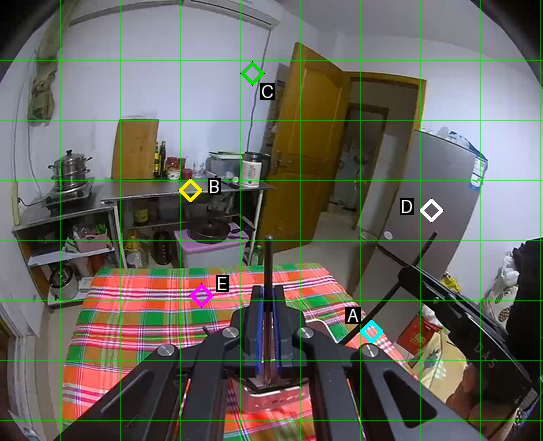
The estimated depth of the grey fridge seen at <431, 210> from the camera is 88.4 cm.
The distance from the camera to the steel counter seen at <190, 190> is 118.1 cm.
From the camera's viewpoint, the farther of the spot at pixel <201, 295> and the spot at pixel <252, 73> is the spot at pixel <252, 73>.
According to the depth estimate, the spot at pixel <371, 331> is 46.3 cm from the camera.
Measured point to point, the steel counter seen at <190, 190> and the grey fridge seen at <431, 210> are 140.6 cm apart.
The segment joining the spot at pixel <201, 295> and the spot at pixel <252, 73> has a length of 175.6 cm.
